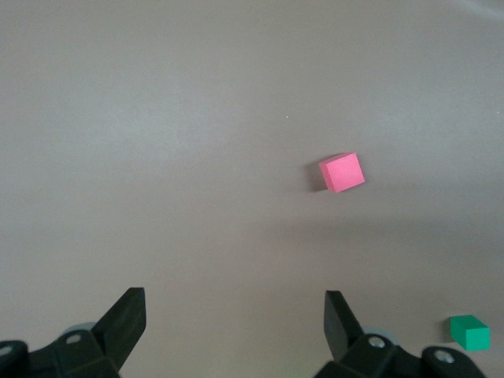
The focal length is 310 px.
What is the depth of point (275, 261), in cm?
65.7
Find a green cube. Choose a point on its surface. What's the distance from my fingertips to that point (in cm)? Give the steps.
Where the fingertips would meet: pixel (235, 307), depth ≈ 16.4 cm
Green cube: pixel (469, 332), depth ≈ 63.0 cm
Ahead = object depth - fingertip depth = 63.0 - 16.4 = 46.6 cm
Right of the fingertips ≈ 45.8 cm
Down from the fingertips ≈ 23.0 cm
Total distance = sqrt(ahead^2 + right^2 + down^2) = sqrt(46.6^2 + 45.8^2 + 23.0^2) = 69.3 cm
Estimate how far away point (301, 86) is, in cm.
60.8
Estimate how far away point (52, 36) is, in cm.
58.8
